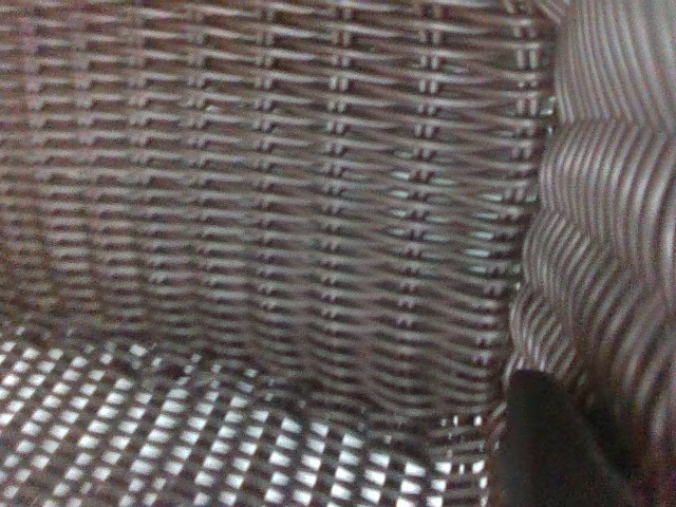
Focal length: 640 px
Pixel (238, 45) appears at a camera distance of 204 mm.
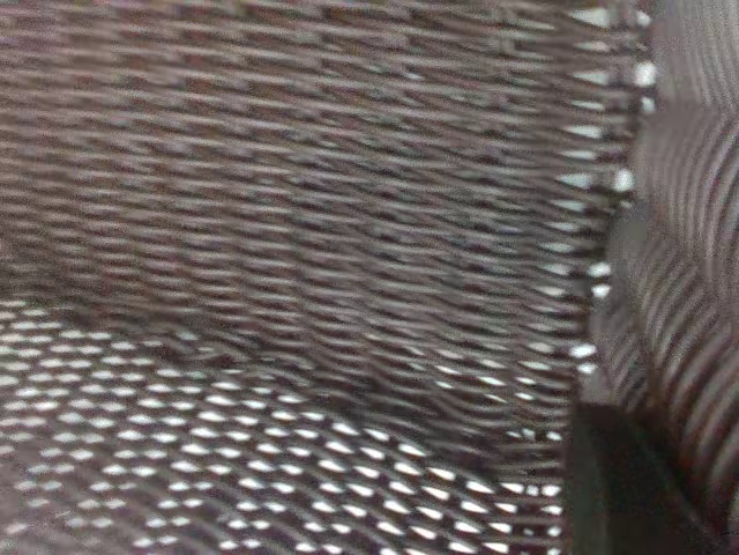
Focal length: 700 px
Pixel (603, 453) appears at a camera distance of 105 mm.
